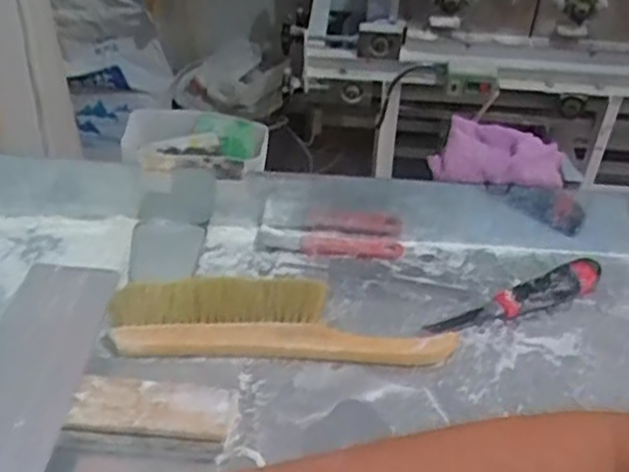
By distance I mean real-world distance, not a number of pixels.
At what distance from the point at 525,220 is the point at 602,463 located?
573mm

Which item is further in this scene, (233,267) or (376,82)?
(376,82)

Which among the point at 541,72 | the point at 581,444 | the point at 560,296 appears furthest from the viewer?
the point at 541,72

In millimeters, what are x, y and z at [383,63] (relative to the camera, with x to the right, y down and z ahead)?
(145, -362, 1547)

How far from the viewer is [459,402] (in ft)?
2.37

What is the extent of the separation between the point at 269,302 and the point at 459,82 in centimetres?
90.9

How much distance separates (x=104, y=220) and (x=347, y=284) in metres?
0.29

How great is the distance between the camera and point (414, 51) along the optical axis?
1.51m

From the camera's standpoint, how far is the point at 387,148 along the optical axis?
174.5 cm

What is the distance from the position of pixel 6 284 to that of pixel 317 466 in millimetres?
567

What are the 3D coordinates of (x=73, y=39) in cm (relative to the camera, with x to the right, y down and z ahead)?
(-57.8, -47.1, 178.5)

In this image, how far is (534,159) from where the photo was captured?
31.86 inches

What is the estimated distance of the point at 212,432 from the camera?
0.64 meters

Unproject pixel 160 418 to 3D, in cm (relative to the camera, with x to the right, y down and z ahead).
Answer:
(-13.4, 15.9, 64.6)

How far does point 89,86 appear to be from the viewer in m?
1.83

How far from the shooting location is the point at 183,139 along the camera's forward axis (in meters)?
0.84

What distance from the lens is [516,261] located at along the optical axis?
0.88 m

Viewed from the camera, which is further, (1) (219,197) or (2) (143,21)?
(2) (143,21)

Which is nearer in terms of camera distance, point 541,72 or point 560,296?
point 560,296

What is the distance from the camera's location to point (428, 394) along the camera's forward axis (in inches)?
28.36

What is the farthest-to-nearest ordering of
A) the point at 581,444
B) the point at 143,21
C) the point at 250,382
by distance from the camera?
the point at 143,21 → the point at 250,382 → the point at 581,444

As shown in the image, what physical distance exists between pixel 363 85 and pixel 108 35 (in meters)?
0.65

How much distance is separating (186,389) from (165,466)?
6.9 centimetres
